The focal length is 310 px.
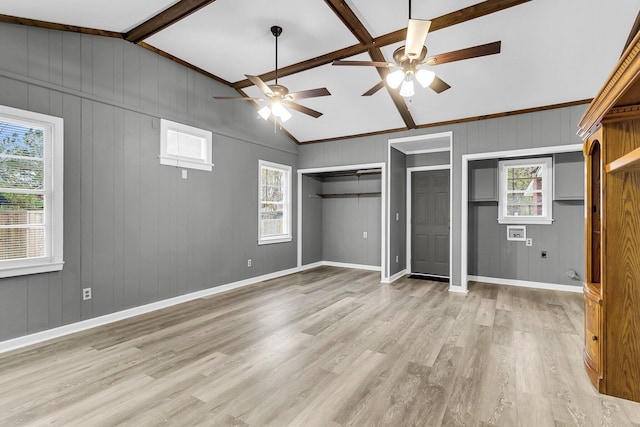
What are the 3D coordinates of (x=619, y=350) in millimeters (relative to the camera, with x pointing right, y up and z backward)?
(2112, -966, -2193)

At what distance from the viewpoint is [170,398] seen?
2.21 m

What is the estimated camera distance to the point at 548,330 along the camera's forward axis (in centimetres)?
350

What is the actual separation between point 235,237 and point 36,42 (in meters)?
3.40

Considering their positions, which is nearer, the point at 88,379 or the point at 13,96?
the point at 88,379

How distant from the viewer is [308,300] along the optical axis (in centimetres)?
466

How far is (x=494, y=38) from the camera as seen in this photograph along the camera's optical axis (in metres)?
3.53

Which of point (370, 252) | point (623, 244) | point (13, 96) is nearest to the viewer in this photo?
point (623, 244)

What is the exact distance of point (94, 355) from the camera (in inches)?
113

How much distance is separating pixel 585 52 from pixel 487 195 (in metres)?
2.55

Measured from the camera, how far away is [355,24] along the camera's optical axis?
3.42 meters

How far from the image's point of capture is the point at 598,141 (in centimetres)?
237

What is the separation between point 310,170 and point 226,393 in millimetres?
5131

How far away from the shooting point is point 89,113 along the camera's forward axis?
354 centimetres

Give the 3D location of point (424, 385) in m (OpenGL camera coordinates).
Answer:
(0.81, -1.33, -2.40)

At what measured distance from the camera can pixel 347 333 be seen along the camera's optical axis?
3408mm

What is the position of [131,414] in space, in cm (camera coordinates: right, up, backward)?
(-123, -131, -203)

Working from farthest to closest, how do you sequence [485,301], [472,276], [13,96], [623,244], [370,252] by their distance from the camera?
1. [370,252]
2. [472,276]
3. [485,301]
4. [13,96]
5. [623,244]

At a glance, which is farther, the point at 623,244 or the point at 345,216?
the point at 345,216

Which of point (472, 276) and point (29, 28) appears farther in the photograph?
point (472, 276)

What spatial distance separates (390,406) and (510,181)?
4.92 m

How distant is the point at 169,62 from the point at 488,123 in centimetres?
494

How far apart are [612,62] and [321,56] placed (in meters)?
3.47
